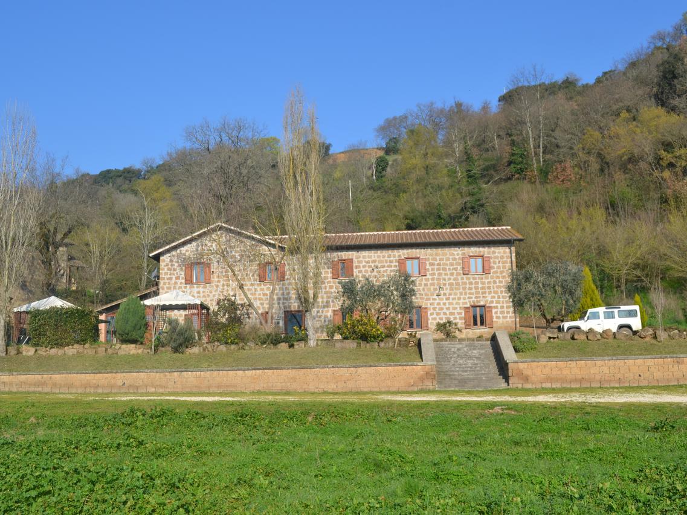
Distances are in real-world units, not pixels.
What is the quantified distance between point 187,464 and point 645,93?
60665 mm

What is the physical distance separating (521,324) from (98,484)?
3313 centimetres

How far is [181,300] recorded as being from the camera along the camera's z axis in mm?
35648

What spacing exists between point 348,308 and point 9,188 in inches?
688

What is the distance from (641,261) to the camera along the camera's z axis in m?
42.0

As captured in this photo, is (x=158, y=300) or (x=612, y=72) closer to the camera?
(x=158, y=300)

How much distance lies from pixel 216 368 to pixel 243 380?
1165mm

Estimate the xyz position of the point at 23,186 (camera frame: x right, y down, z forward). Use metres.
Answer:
(-15.93, -3.52, 34.83)

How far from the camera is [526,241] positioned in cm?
4497

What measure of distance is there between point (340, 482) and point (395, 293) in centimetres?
2200

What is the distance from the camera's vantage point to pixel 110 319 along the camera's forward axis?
4169 cm

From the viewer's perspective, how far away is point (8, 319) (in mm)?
33514

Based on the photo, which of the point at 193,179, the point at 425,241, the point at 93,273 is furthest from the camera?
the point at 193,179

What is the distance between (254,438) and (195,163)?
55.2m

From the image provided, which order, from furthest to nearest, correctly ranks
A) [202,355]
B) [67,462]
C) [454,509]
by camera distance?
[202,355] > [67,462] > [454,509]

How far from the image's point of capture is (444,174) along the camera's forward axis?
64.5 meters

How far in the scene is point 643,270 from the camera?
4276cm

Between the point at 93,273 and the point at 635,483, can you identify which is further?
the point at 93,273

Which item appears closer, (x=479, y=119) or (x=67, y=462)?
(x=67, y=462)

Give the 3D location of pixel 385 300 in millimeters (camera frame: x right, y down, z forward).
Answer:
(1895, 1954, 32235)

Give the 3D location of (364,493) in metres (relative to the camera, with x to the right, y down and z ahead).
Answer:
(0.29, 3.29, 9.86)

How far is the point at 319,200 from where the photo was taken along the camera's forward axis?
110 ft

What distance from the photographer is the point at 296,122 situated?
33.8 meters
